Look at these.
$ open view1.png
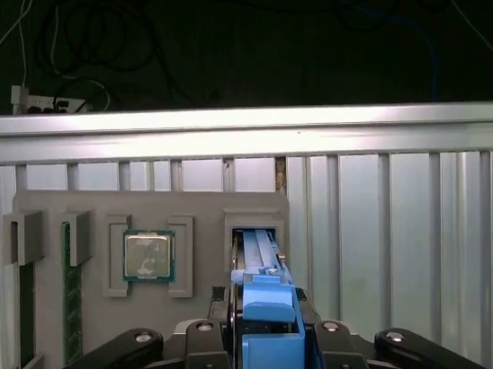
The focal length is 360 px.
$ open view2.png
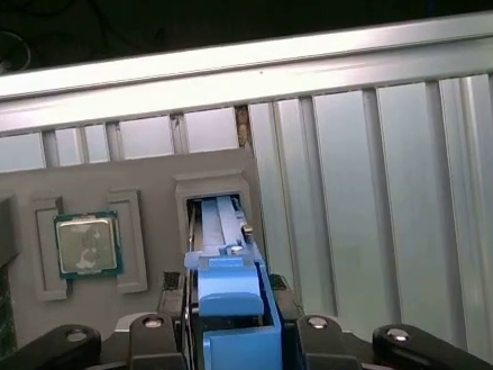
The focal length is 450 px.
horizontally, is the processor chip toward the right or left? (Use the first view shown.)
Left
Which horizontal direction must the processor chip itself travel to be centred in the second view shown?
Right
